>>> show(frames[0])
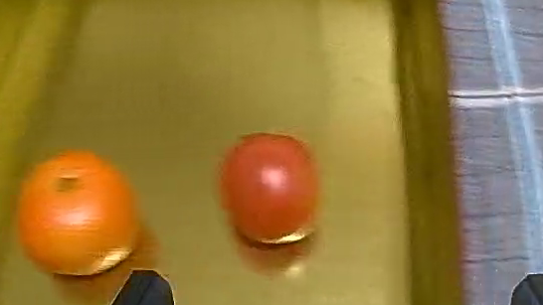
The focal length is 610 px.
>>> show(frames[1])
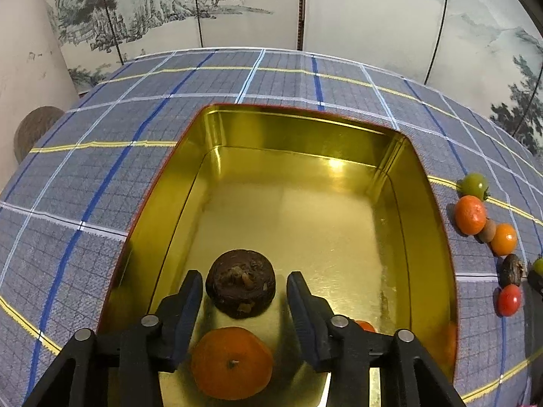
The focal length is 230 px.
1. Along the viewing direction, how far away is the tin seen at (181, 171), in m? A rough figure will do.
~0.16 m
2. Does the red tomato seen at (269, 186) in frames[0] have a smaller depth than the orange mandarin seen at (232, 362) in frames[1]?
No
